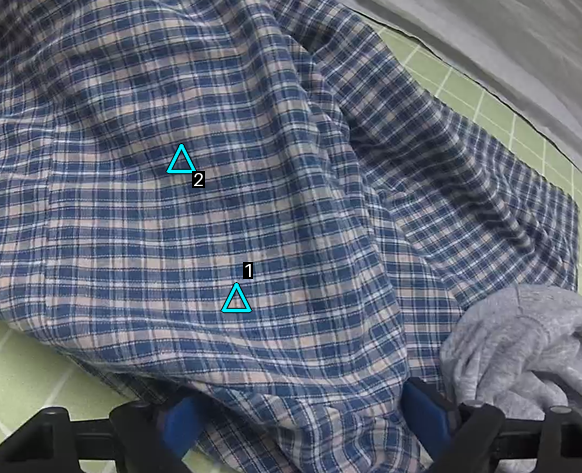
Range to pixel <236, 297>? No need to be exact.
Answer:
15 cm
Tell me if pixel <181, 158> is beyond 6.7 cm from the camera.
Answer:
yes
